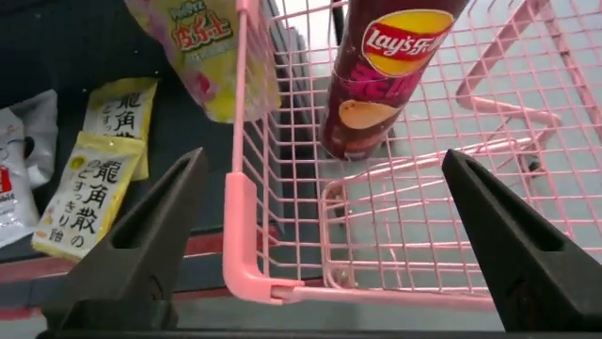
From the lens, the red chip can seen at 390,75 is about 19 cm away.
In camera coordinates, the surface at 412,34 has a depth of 16 cm.
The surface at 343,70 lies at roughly 21 cm from the camera.
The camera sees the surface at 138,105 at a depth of 50 cm.
